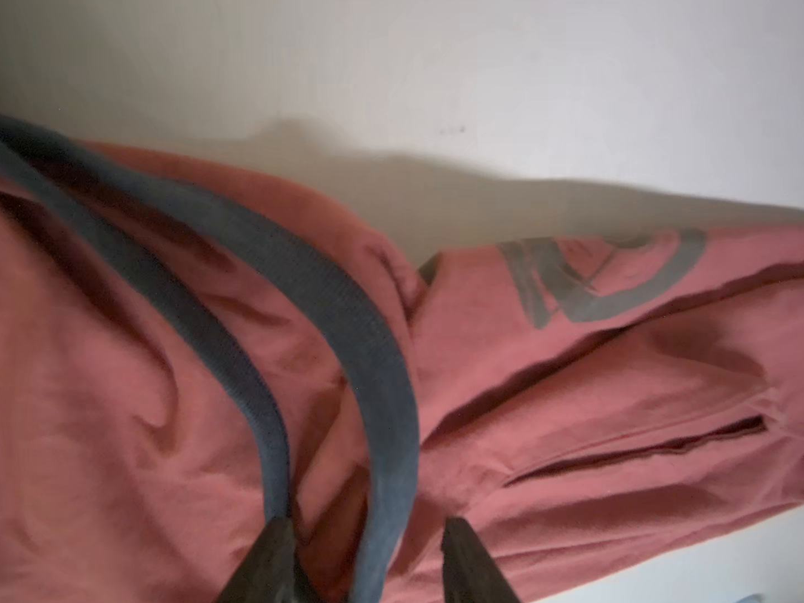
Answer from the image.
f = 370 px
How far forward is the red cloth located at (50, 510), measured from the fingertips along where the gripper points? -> roughly 2.9 centimeters
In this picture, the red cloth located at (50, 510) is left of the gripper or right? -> left
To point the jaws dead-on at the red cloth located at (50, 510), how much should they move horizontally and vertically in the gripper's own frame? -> 11.0 centimeters to the left / 2.4 centimeters down
